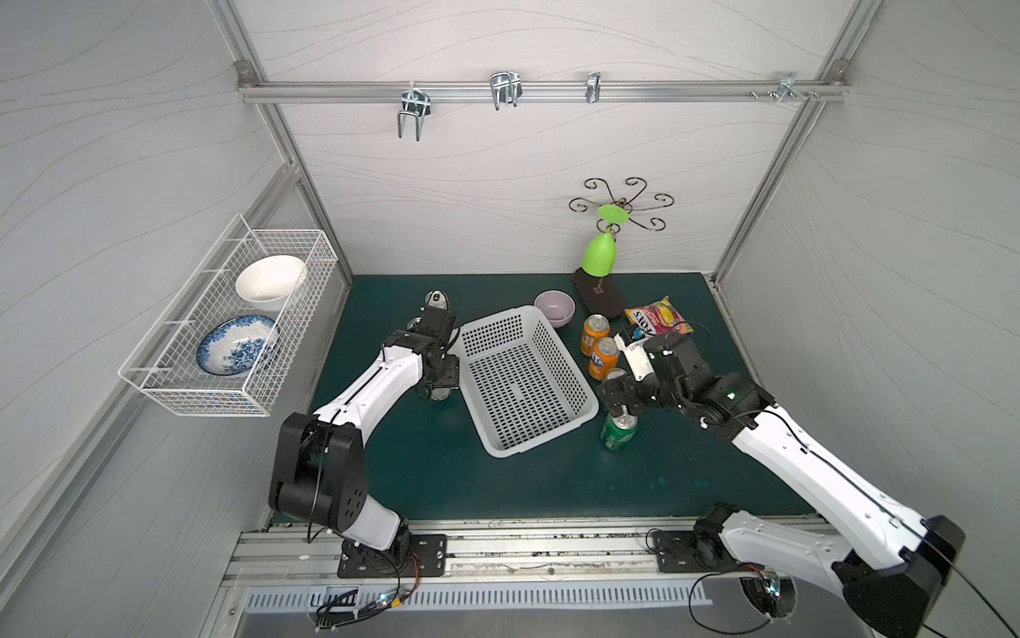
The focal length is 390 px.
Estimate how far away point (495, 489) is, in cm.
80.1
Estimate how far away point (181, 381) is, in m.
0.61
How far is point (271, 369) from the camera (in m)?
0.60
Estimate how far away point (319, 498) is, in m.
0.44
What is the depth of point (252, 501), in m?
0.81
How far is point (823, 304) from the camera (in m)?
0.85
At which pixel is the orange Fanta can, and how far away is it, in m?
(594, 326), 0.993 m
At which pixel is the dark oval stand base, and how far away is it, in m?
(598, 295), 1.186 m
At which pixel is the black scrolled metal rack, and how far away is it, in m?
(618, 211), 0.951 m
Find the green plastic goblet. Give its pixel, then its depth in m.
(597, 260), 1.006 m
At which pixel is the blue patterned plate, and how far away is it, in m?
(232, 346), 0.663 m
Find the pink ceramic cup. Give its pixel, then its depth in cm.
(559, 307), 113.0 cm
